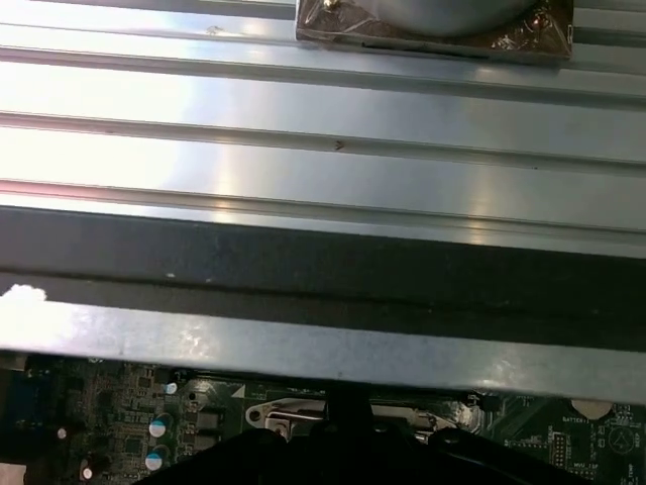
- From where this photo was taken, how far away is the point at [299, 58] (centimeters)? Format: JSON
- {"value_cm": 23.7}
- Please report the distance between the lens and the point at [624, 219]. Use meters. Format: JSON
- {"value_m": 0.225}
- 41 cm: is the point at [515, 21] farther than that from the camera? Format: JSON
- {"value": false}
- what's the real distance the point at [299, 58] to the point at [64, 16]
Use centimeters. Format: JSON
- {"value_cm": 14.4}
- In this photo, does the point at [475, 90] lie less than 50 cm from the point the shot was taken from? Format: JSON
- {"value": true}
